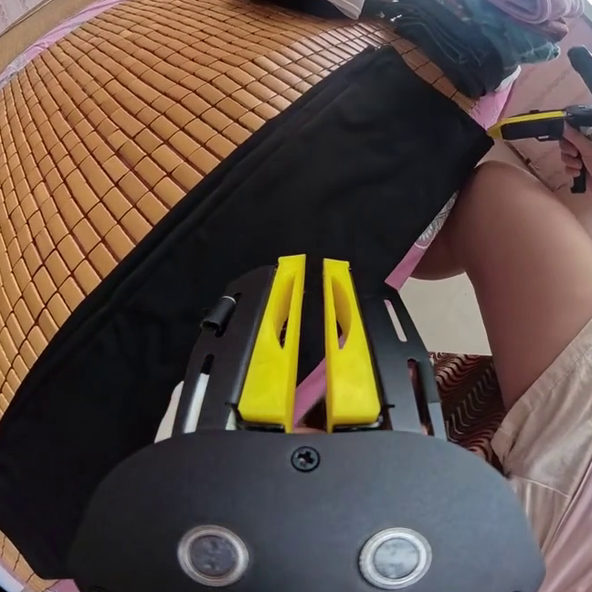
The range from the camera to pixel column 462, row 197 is 11.7 inches.
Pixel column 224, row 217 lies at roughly 8.8 inches from the camera.
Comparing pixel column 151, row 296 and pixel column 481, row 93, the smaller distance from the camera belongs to pixel column 151, row 296.
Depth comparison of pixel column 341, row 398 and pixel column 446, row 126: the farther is pixel column 446, row 126.
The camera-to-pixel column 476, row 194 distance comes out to 10.9 inches.
